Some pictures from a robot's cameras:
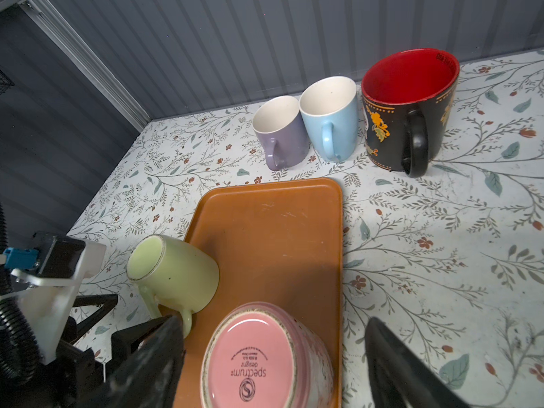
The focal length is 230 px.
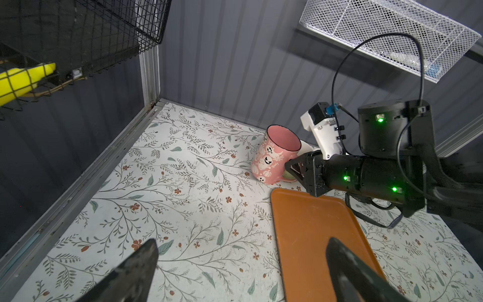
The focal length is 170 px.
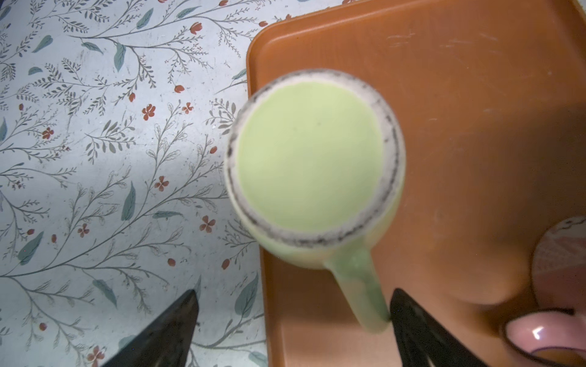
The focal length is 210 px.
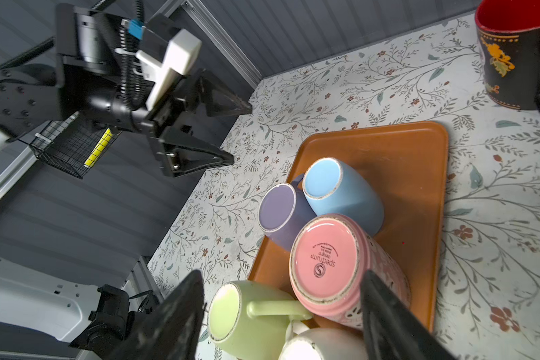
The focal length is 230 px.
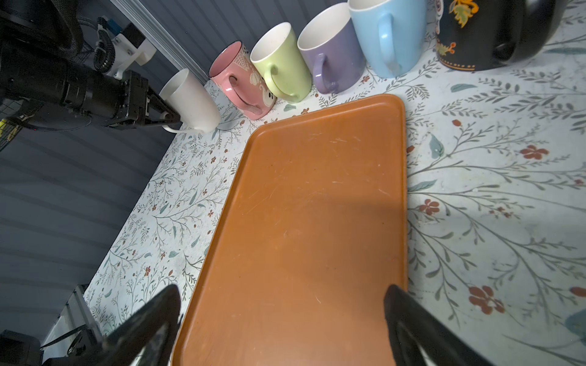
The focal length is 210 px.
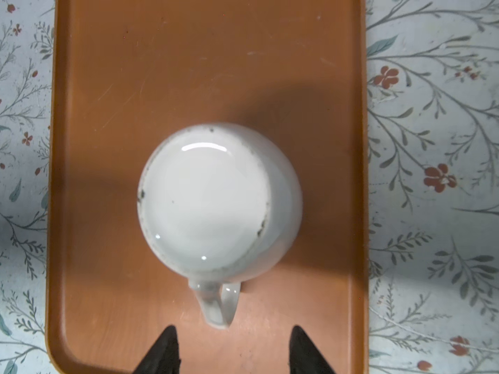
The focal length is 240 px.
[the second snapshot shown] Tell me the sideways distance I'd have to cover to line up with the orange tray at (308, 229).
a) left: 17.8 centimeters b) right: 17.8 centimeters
b
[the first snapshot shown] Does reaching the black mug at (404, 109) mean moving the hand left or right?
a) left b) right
b
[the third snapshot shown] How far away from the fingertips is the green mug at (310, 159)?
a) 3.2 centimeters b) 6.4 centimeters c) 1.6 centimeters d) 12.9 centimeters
b
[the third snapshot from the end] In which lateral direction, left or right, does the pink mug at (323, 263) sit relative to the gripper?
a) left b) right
b
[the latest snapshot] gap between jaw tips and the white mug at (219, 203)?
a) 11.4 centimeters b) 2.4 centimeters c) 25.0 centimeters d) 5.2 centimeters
d
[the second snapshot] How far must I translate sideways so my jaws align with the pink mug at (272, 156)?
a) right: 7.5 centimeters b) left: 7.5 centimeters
a
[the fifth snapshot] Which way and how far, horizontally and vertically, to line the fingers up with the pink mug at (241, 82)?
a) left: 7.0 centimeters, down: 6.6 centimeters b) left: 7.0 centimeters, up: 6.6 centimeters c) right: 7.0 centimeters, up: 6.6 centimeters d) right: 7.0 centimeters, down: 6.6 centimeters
b
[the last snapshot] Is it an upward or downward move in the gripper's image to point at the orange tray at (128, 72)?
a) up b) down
a
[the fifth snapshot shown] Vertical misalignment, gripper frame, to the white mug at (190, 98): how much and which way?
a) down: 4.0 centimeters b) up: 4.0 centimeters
b
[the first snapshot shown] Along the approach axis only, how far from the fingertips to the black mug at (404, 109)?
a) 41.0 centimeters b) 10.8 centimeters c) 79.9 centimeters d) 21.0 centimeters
d
